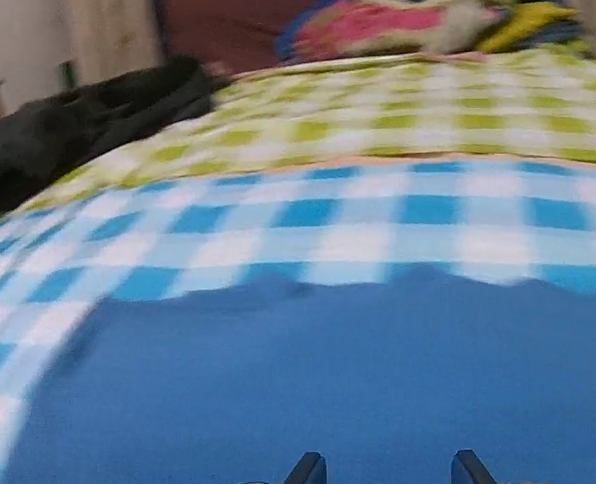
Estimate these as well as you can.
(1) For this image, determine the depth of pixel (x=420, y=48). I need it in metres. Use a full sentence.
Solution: The estimated depth of pixel (x=420, y=48) from the camera is 1.509 metres.
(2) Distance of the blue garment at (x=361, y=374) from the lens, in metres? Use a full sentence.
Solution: In camera coordinates, the blue garment at (x=361, y=374) has a depth of 0.240 metres.
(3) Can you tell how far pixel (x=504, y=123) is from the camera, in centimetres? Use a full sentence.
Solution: Pixel (x=504, y=123) has a depth from the camera of 60.7 centimetres.
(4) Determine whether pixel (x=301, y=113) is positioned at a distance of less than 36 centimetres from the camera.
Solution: no
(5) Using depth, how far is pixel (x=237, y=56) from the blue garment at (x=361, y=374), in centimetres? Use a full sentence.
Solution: The distance of pixel (x=237, y=56) from the blue garment at (x=361, y=374) is about 212.8 centimetres.
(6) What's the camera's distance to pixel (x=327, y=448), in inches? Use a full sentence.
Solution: From the viewpoint of this photo, pixel (x=327, y=448) is 8.0 inches away.
